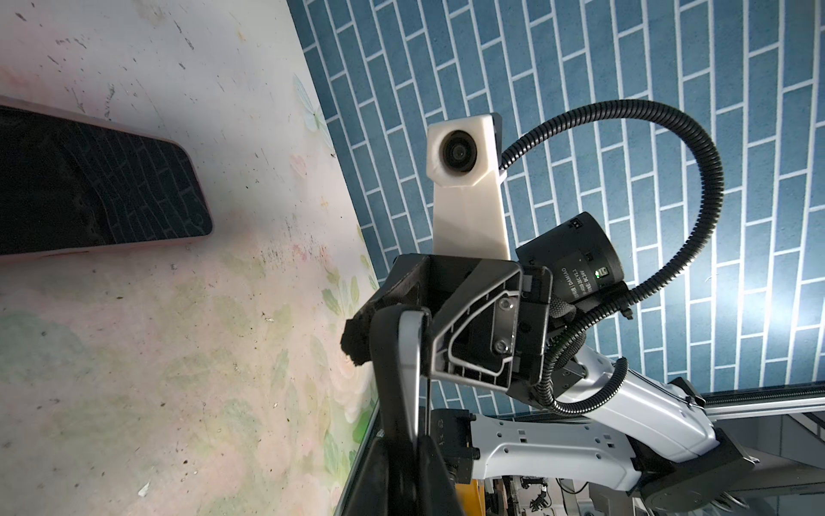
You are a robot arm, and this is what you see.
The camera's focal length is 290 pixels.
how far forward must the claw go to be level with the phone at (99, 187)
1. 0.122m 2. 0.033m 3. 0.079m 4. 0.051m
1
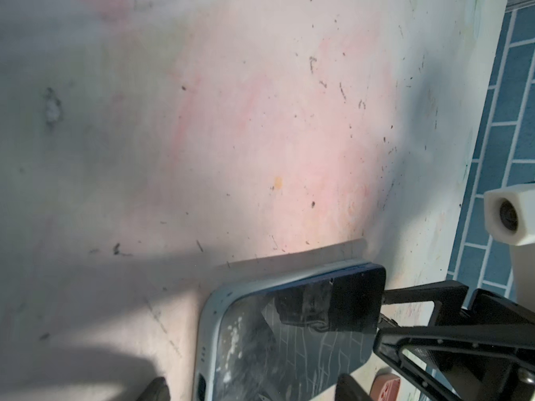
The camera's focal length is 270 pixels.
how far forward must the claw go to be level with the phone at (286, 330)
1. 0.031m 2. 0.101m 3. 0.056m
1
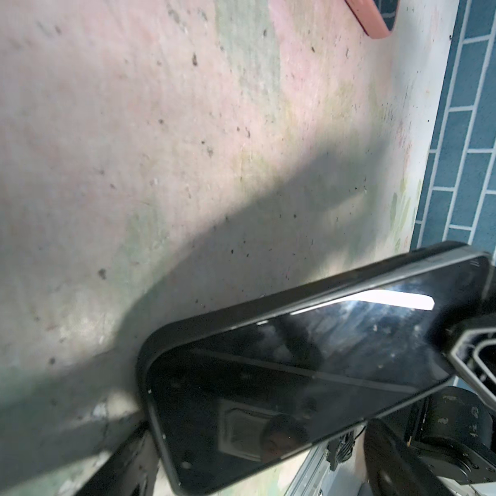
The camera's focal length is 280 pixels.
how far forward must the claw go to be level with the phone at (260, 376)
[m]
0.010m
